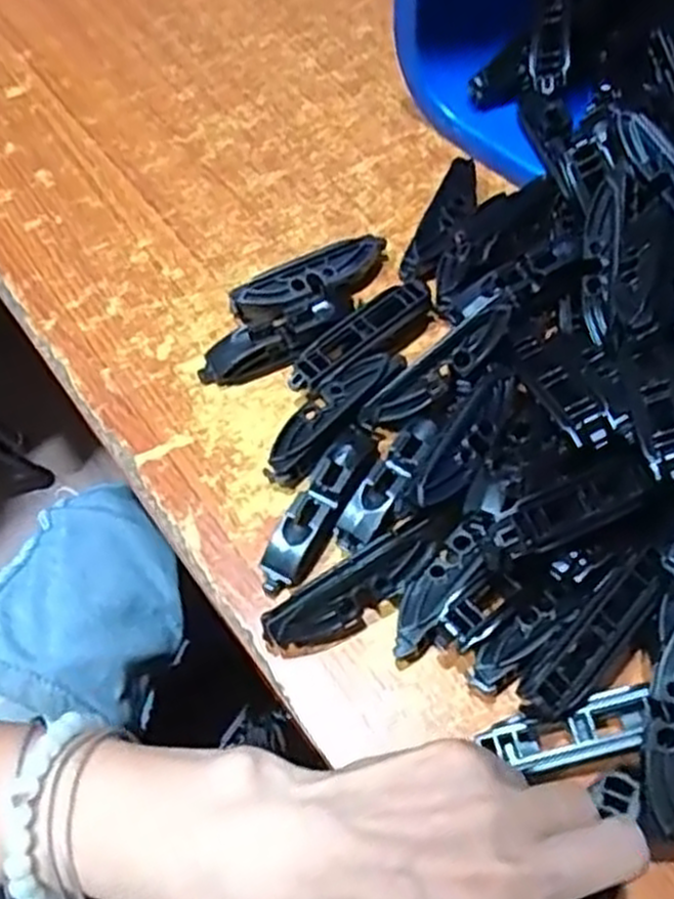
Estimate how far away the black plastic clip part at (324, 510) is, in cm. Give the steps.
Edges: (363, 430), (268, 593)
True size ~ 7.8 cm
Size in pixels = sqrt((363 - 268)**2 + (593 - 430)**2) = 189 px
Focal length ~ 810 px
Depth = focal length * true size / size in pixels = 810 * 7.8 / 189 = 33.4 cm
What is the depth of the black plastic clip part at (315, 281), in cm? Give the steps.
Edges: (230, 307), (384, 250)
True size ~ 7.9 cm
Size in pixels = sqrt((384 - 230)**2 + (307 - 250)**2) = 164 px
Depth = focal length * true size / size in pixels = 810 * 7.9 / 164 = 39.0 cm
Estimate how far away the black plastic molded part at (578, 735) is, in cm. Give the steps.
Edges: (476, 741), (649, 694)
True size ~ 6.5 cm
Size in pixels = sqrt((649 - 476)**2 + (741 - 694)**2) = 179 px
Depth = focal length * true size / size in pixels = 810 * 6.5 / 179 = 29.4 cm
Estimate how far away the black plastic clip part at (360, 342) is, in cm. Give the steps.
Edges: (289, 385), (429, 291)
True size ~ 7.8 cm
Size in pixels = sqrt((429 - 289)**2 + (385 - 291)**2) = 169 px
Depth = focal length * true size / size in pixels = 810 * 7.8 / 169 = 37.4 cm
